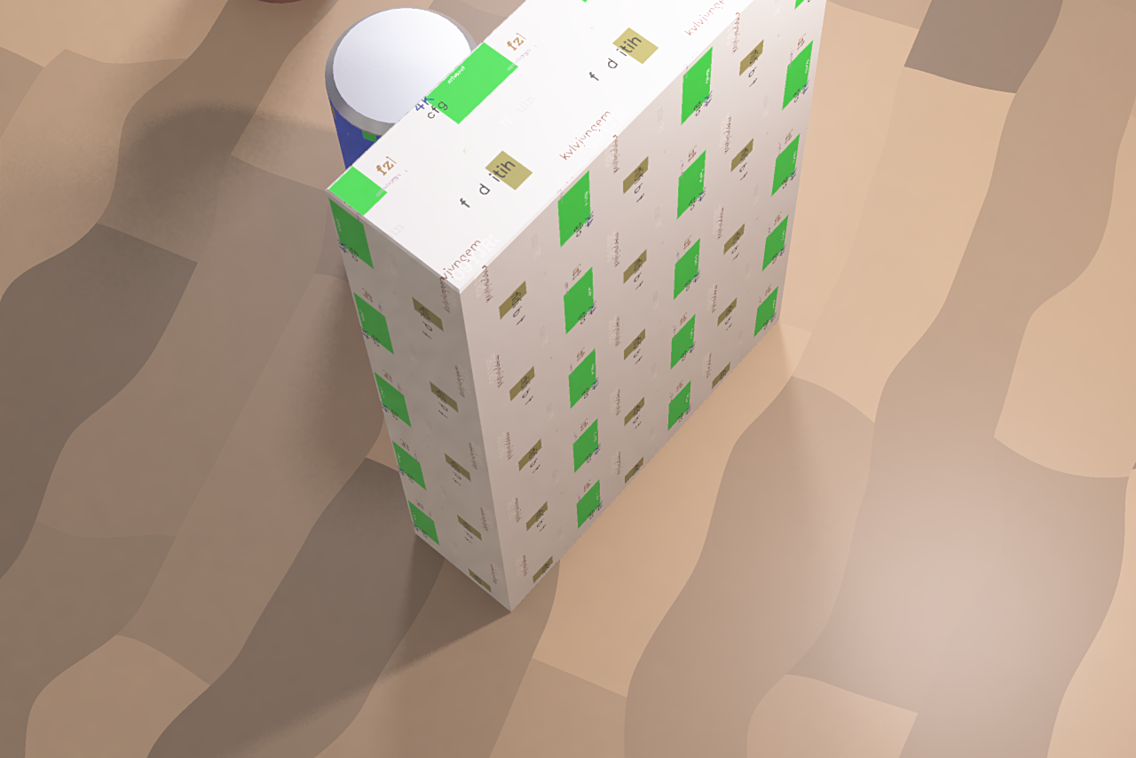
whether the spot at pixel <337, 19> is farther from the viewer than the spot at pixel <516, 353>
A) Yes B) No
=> A)
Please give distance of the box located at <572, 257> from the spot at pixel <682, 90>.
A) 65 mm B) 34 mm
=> A)
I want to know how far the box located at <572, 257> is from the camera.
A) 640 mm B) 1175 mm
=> A)
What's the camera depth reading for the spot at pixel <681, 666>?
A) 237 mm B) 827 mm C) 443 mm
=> B)
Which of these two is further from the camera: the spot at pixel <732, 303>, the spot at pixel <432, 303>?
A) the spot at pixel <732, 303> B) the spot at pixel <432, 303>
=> A)
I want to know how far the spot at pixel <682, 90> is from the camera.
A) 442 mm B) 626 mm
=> B)
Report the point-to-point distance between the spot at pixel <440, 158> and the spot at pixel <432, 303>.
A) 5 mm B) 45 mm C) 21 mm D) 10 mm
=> B)
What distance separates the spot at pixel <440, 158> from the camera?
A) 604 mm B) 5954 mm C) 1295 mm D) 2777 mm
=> A)
